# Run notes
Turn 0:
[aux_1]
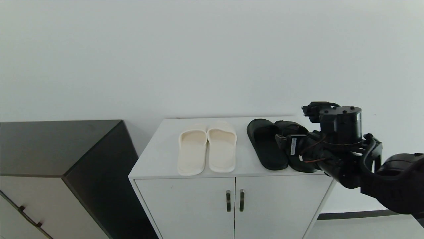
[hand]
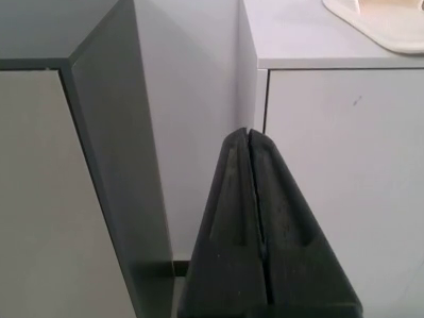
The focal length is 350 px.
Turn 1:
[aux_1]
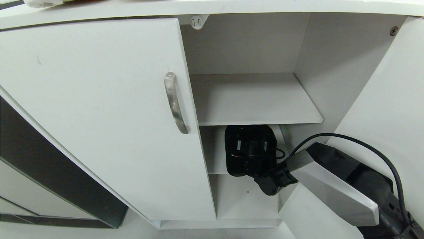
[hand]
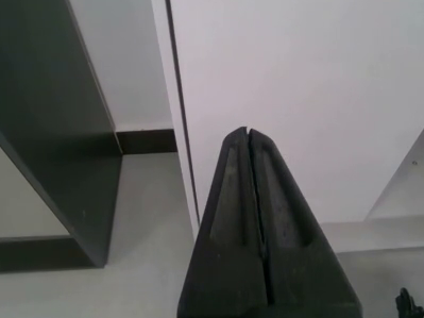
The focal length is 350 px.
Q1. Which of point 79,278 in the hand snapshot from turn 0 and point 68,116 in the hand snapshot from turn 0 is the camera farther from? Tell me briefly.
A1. I'd go with point 79,278 in the hand snapshot from turn 0.

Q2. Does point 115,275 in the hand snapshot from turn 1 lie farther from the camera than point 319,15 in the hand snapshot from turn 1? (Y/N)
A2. Y

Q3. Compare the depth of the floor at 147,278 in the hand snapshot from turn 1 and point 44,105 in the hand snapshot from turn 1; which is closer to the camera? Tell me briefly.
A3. Looks like point 44,105 in the hand snapshot from turn 1.

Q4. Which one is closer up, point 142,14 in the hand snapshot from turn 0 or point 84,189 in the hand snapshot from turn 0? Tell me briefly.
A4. That would be point 84,189 in the hand snapshot from turn 0.

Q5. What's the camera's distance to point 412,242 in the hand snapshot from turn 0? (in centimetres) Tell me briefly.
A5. Maybe 44.7 cm.

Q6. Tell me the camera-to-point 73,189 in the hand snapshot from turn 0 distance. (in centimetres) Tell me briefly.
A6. 39.9 cm or so.

